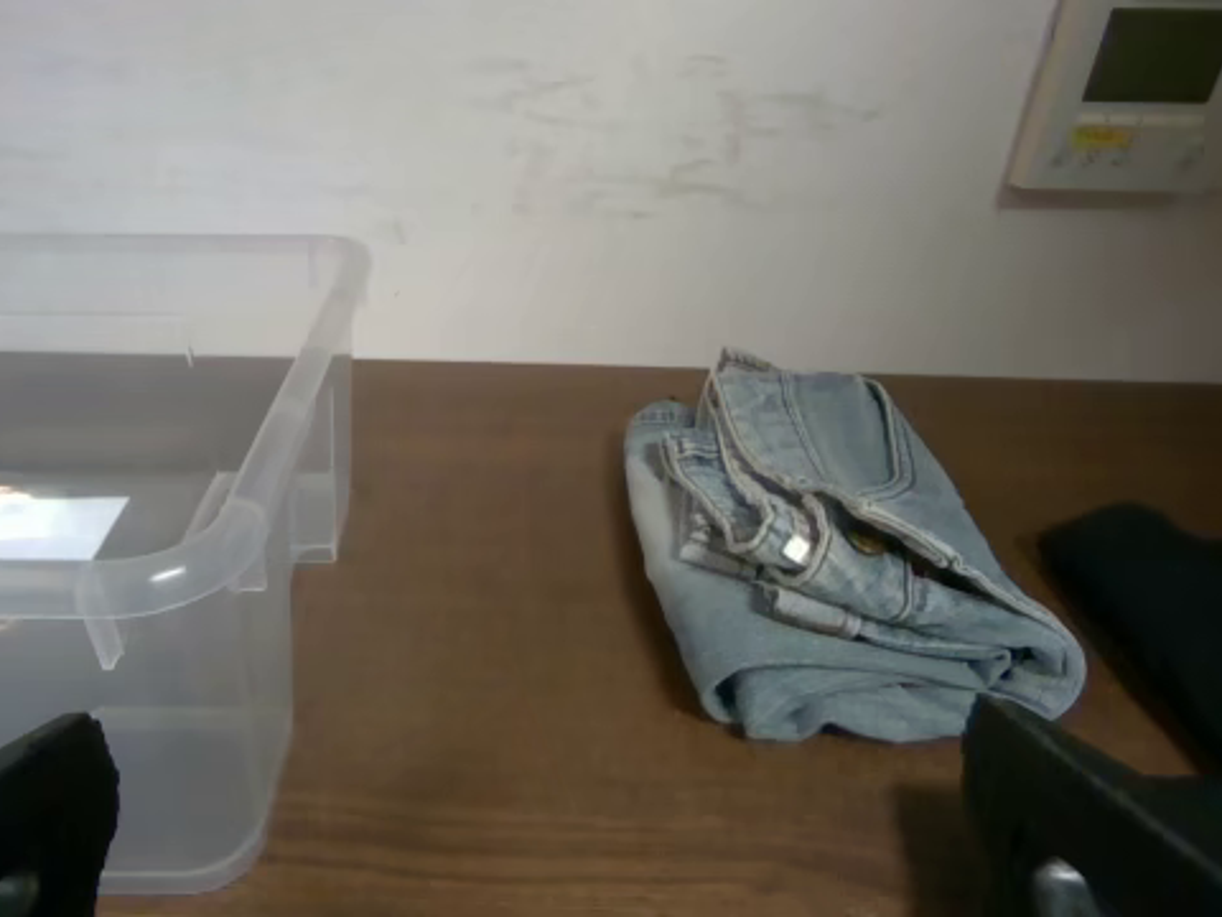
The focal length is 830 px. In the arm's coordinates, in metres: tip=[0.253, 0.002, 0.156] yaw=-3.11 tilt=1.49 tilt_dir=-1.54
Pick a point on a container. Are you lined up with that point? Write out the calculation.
Container: at (248, 520)
Spot straight below the gripper: below the picture
Gap right in the picture ≈ -0.062 m
Gap up in the picture ≈ 0.100 m
Picture right, in the arm's axes = (cos(yaw), sin(yaw)) = (cos(-3.11), sin(-3.11)) = (-1.000, -0.032)
Picture up, in the arm's axes = (-sin(yaw), cos(yaw)) = (0.032, -1.000)
Move = gap right * picture right + gap up * picture up = -0.062 * (-1.000, -0.032) + 0.100 * (0.032, -1.000) = (0.065, -0.098) m
Goal = tip + move = (0.253, 0.002) + (0.065, -0.098) = (0.318, -0.096) m
Distance to move = sqrt(0.065^2 + (-0.098)^2) = 0.118 m
Lined up (within 0.02 m)? 0.118 >= 0.02, so no
